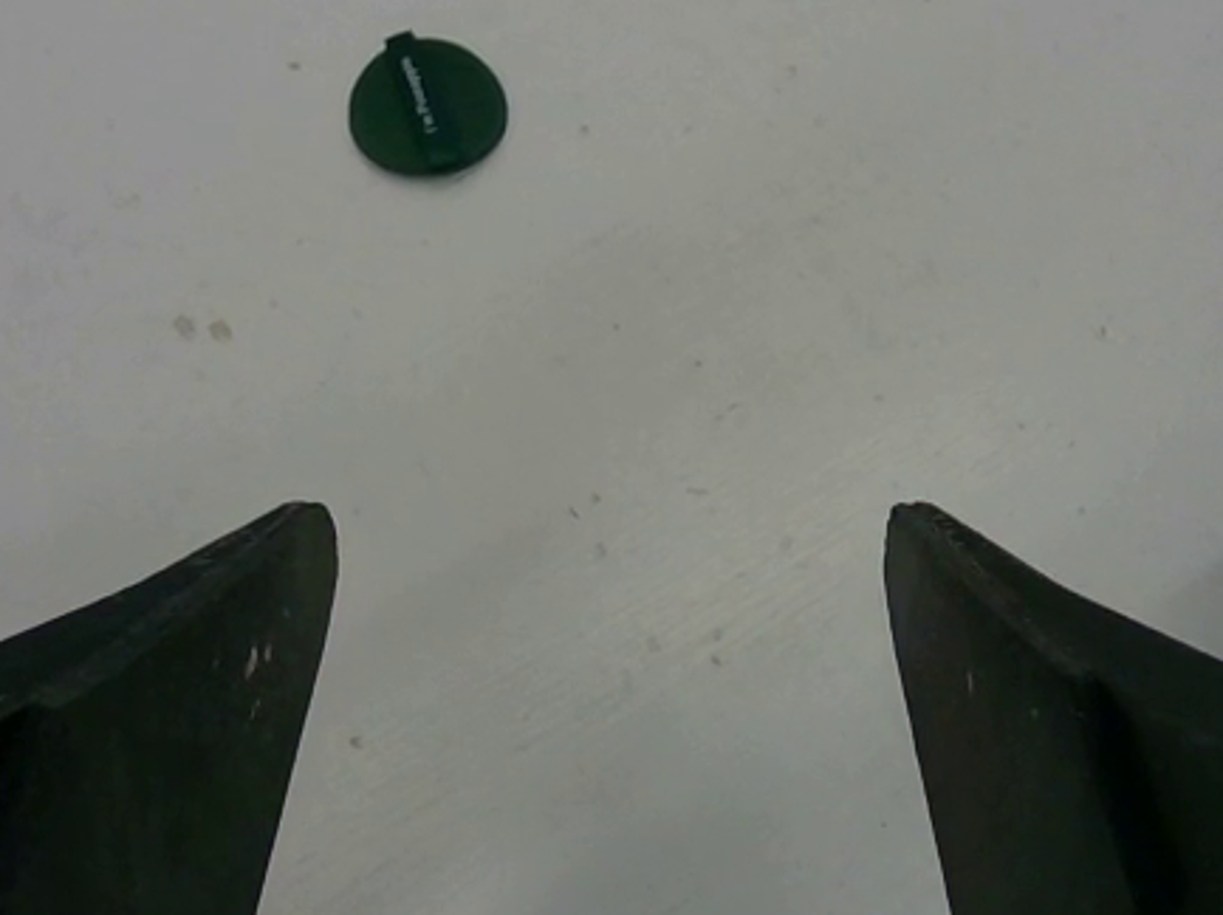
A gripper closing on the dark green compact seen at x=430, y=111 needs an opening of about five centimetres.
